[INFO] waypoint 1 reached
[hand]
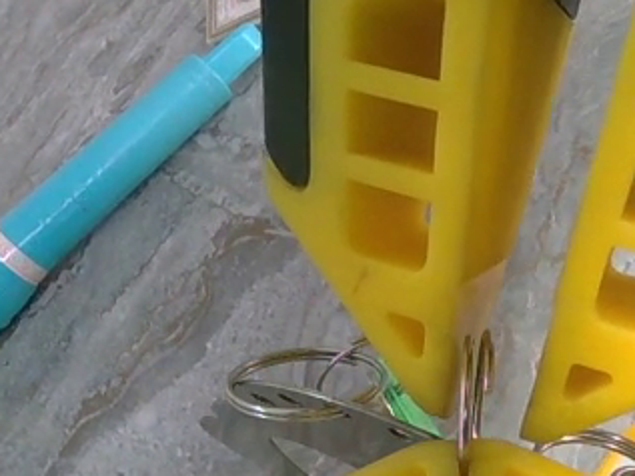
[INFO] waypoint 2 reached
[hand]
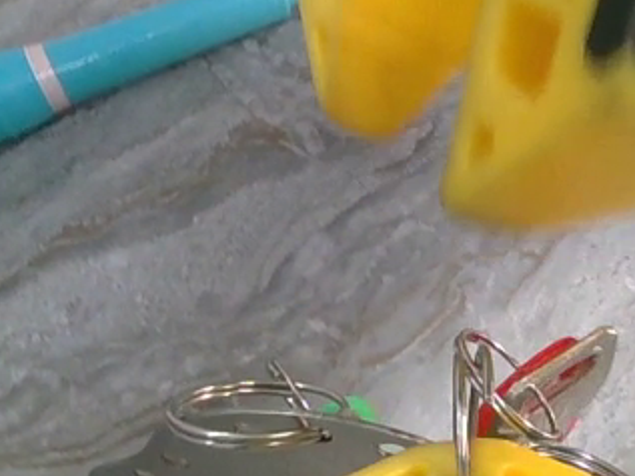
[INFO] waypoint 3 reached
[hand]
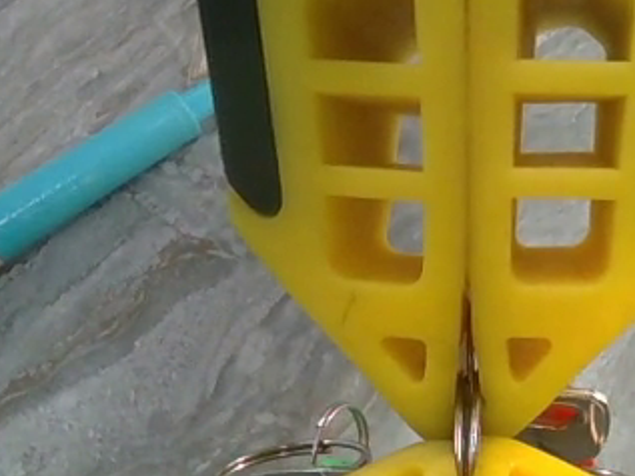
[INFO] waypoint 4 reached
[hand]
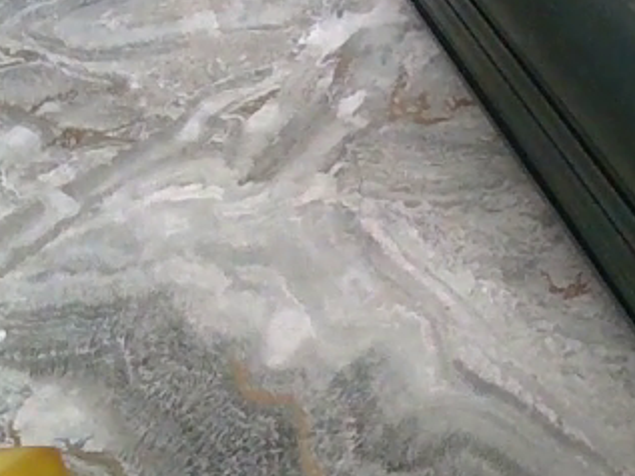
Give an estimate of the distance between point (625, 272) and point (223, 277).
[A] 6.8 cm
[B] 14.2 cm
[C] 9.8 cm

C

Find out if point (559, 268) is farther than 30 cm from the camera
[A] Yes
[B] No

B

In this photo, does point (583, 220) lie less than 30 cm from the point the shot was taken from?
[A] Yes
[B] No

A

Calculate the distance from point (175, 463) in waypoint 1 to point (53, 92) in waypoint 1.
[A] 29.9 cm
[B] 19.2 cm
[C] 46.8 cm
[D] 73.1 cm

A

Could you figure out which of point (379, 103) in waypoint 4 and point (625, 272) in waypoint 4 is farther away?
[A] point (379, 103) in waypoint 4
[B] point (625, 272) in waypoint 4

A

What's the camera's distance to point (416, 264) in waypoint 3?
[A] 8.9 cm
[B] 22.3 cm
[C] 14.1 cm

A

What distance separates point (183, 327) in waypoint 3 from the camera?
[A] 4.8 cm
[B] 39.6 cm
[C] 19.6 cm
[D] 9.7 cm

B

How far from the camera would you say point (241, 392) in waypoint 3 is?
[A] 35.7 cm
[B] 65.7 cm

A

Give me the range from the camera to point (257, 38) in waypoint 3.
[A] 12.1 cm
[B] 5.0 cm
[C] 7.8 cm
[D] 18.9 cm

C

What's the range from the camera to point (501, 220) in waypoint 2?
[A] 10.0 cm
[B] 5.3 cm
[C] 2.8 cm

A

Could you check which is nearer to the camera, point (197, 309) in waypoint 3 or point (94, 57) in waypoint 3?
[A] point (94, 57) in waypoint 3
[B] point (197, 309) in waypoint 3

B

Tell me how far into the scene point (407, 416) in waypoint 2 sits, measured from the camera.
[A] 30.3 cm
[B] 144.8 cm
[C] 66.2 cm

A

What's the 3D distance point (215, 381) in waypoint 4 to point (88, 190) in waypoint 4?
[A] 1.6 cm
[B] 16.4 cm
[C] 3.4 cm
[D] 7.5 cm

D

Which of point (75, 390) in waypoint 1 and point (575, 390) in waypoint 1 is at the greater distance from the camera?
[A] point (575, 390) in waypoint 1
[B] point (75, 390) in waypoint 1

B

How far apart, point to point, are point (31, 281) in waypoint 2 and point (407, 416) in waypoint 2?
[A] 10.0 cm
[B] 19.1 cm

B

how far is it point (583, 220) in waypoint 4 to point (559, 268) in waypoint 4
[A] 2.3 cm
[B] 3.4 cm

A

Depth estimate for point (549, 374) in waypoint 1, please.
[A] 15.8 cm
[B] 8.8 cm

B

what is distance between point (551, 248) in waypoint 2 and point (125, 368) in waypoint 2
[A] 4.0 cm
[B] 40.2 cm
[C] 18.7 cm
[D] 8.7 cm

C

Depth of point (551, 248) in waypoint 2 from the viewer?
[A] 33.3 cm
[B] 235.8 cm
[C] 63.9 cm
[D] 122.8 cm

A

